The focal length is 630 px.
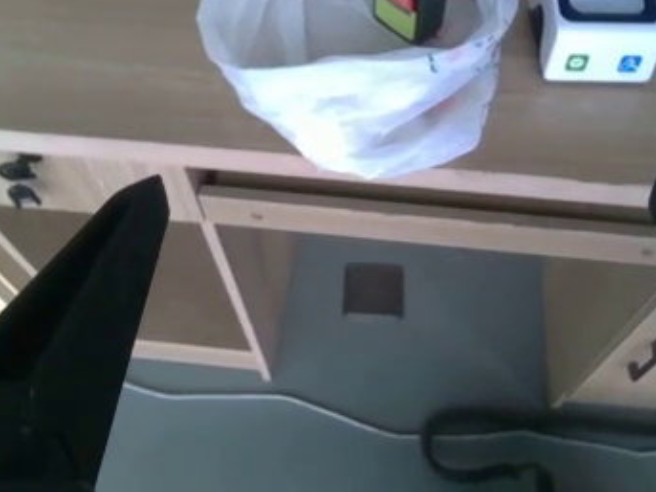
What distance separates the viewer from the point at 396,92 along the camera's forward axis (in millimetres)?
453

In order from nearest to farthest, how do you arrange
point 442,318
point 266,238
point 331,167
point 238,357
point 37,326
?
point 37,326
point 331,167
point 266,238
point 238,357
point 442,318

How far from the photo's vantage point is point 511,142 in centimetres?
50.6

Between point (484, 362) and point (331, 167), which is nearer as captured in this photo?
point (331, 167)

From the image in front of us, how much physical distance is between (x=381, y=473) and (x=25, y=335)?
3.463ft

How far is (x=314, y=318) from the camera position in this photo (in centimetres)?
119.9

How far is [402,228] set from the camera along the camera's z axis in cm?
60.9

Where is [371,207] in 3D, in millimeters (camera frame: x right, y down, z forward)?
(42, -35, 587)

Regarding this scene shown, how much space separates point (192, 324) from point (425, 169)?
2.271ft

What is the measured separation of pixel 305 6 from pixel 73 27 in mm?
216

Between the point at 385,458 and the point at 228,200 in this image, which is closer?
the point at 228,200

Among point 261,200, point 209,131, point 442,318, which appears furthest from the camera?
point 442,318

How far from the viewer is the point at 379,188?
59.4 centimetres

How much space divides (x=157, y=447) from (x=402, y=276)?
54.3 cm

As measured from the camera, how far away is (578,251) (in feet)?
2.02

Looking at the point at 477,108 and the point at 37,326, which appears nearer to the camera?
the point at 37,326

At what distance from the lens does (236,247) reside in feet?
2.57

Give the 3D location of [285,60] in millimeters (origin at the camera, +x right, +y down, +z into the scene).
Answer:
(-36, -163, 547)

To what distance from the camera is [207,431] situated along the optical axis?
3.635ft

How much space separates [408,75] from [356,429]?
2.605 ft

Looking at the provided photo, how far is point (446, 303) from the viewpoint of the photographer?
121.1cm

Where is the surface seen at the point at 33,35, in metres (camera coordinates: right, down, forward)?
(-0.271, -0.194, 0.576)

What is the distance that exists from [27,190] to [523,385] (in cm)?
88.8
